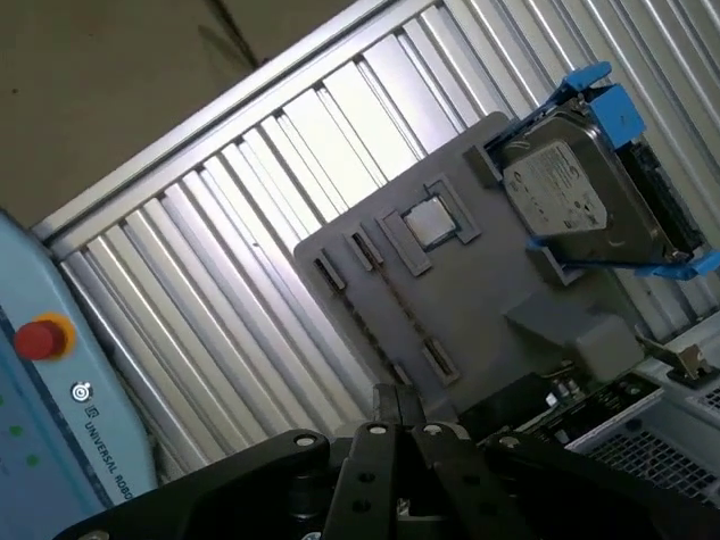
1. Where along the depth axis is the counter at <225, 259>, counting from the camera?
I'd say 37.7 cm.
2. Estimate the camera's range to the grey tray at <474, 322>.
Depth: 37.1 cm.
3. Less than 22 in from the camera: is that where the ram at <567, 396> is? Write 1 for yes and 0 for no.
1
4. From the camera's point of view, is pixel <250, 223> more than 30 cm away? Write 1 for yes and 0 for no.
1
